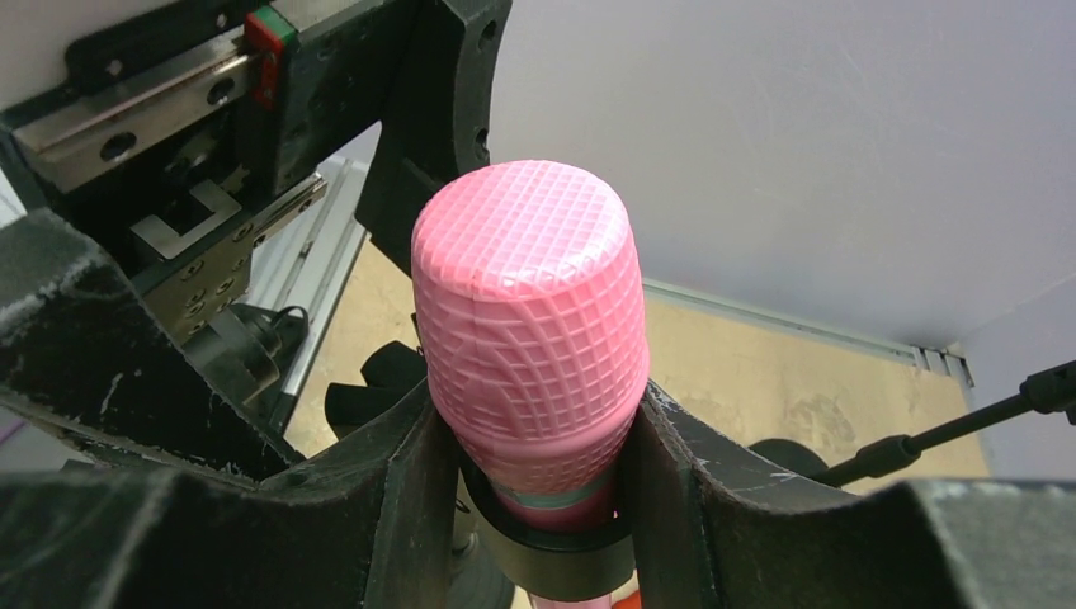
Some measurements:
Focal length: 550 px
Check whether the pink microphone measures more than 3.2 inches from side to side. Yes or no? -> no
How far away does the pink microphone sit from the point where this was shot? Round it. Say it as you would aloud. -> three inches
